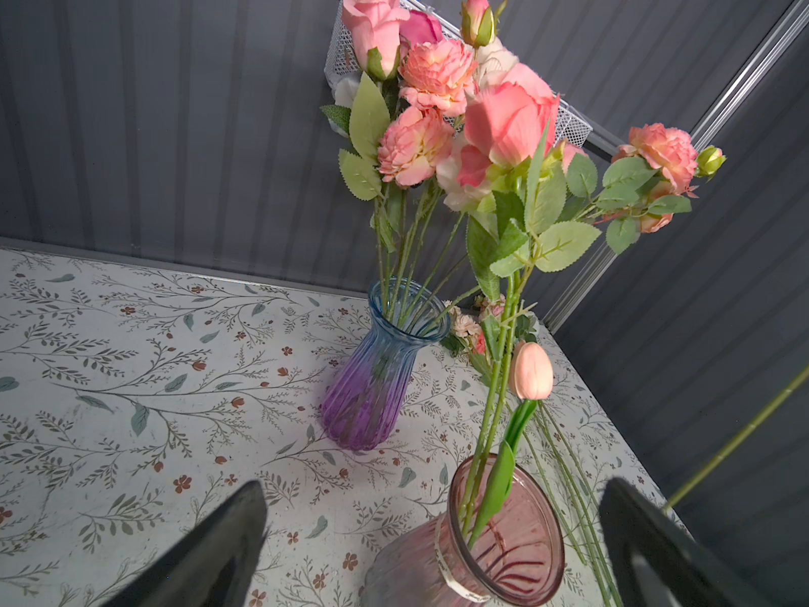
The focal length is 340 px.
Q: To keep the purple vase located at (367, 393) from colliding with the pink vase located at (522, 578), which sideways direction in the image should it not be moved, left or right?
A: Right
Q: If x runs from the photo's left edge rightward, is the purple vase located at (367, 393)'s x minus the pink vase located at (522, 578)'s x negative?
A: Yes
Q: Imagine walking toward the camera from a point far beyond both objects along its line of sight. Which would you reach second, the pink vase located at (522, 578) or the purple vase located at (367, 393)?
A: The pink vase
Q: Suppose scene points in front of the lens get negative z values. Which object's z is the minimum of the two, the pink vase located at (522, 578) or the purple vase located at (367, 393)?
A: The purple vase
